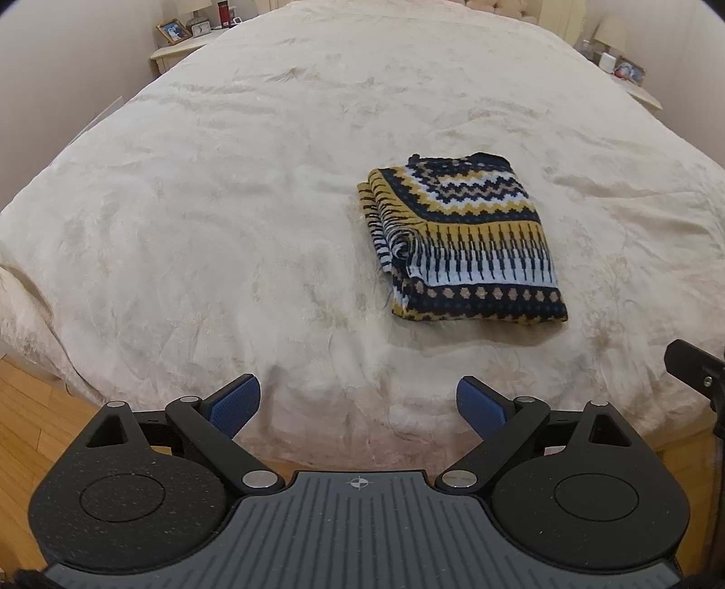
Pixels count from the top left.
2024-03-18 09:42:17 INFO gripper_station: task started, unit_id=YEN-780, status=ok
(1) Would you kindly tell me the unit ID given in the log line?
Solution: YEN-780
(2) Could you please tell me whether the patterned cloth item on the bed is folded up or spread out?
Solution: The patterned cloth item is folded up.
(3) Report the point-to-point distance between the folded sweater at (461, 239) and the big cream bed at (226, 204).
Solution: About 12.1 inches
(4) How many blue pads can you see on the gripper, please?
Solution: There are two blue pads on the gripper.
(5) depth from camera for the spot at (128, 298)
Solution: About 13.2 inches
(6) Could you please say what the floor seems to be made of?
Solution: Wood, or something wood-like
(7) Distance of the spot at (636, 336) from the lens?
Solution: About 12.7 inches
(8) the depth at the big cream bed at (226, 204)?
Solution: About 16.5 inches
